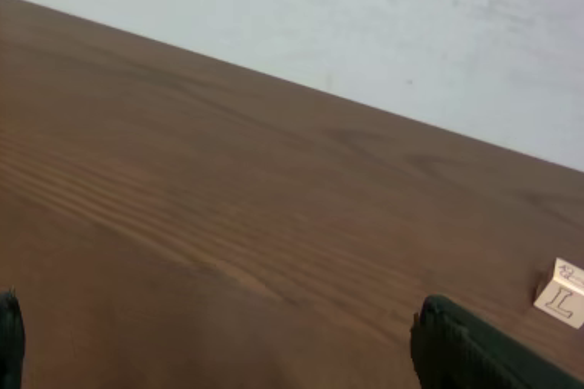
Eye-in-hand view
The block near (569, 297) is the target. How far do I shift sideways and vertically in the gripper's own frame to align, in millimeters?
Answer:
The gripper should go 242 mm to the right and 174 mm down.
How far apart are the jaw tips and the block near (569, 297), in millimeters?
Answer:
353 mm away.
